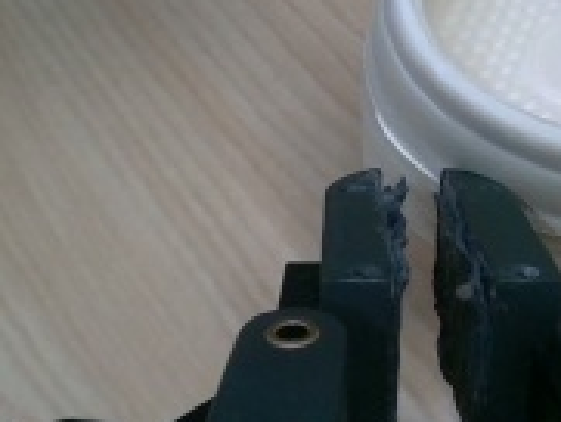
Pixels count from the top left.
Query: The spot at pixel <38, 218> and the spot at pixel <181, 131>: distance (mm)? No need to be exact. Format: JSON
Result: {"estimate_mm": 42}
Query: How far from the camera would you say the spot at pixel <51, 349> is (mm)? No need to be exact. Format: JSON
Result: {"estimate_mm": 162}
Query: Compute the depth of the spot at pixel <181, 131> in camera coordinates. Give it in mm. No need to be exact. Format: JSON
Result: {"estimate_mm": 186}
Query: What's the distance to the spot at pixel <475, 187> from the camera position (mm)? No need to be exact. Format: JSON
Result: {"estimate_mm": 89}
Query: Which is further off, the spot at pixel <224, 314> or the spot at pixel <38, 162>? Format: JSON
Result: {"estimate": "spot at pixel <38, 162>"}
